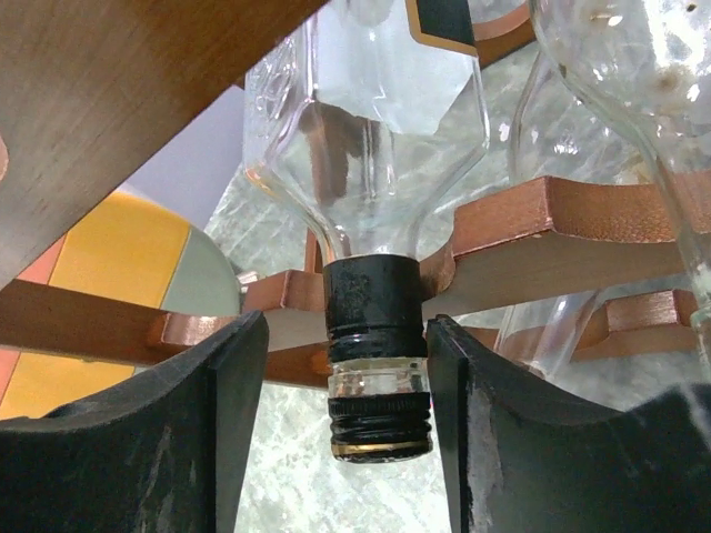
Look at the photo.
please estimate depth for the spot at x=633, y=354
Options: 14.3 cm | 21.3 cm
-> 21.3 cm
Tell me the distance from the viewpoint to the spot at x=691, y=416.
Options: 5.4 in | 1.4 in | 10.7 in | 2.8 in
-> 1.4 in
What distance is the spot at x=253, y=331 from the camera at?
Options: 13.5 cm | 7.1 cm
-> 13.5 cm
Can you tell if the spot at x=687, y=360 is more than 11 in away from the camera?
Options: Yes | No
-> No
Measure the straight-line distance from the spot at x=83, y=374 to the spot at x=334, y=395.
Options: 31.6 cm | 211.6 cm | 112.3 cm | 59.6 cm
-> 31.6 cm
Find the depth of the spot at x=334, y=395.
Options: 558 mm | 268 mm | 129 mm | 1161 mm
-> 129 mm
